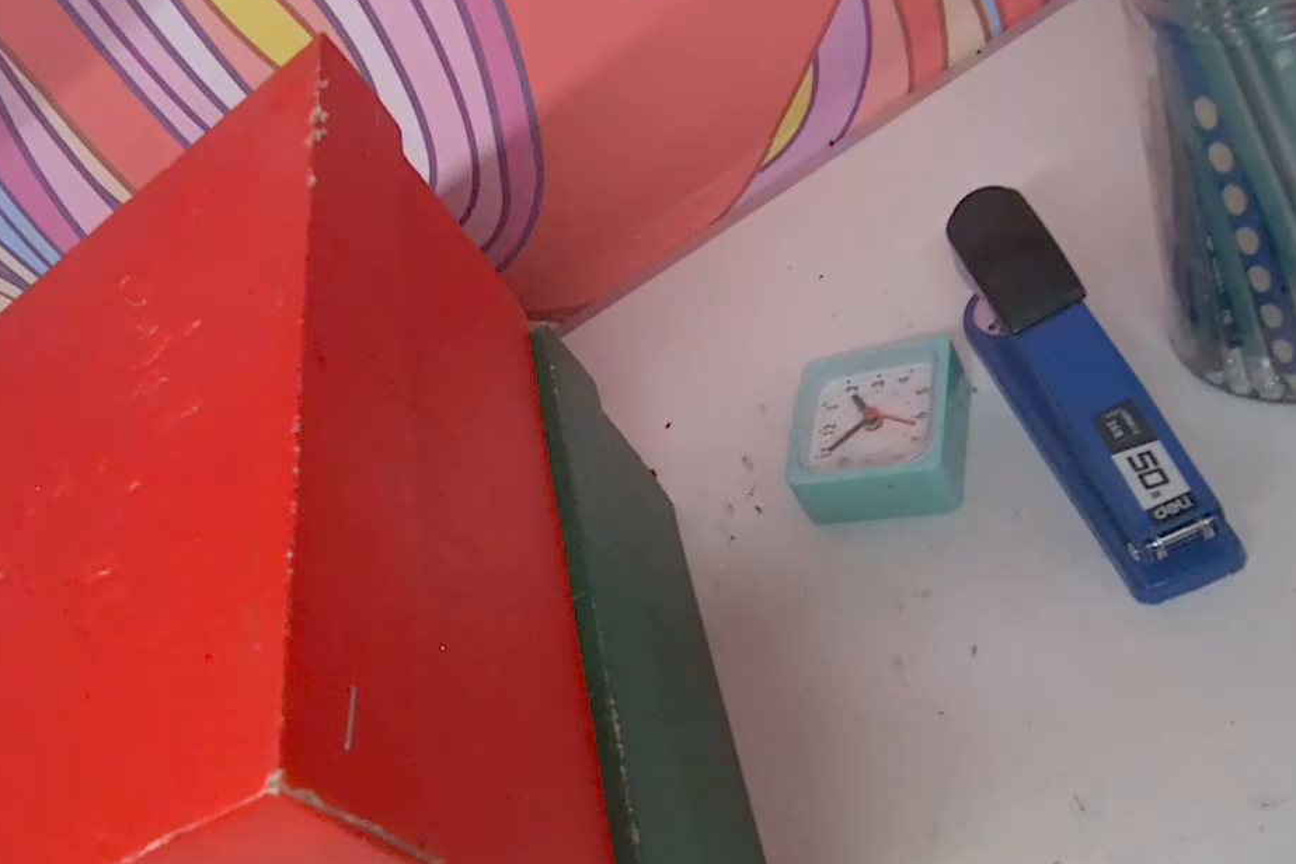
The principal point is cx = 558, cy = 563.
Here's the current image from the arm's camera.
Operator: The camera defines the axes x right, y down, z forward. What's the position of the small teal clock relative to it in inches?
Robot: (5.5, -2.0, 14.9)
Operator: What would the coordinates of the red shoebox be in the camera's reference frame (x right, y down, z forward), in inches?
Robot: (-2.9, 1.3, 6.7)
